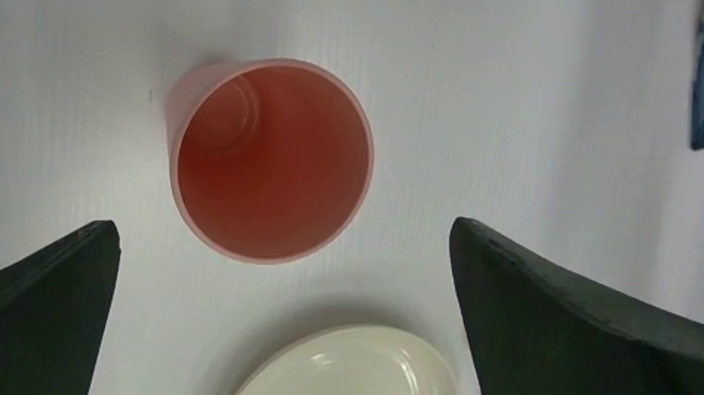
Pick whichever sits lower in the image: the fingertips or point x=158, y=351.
In the image, point x=158, y=351 appears lower than the fingertips.
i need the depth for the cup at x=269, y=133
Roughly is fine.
Looks like 347 millimeters.
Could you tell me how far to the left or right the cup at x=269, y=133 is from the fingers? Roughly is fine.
It comes to 8 millimeters to the left.
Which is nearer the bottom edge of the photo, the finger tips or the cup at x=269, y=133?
The finger tips are closer to the bottom edge than the cup at x=269, y=133.
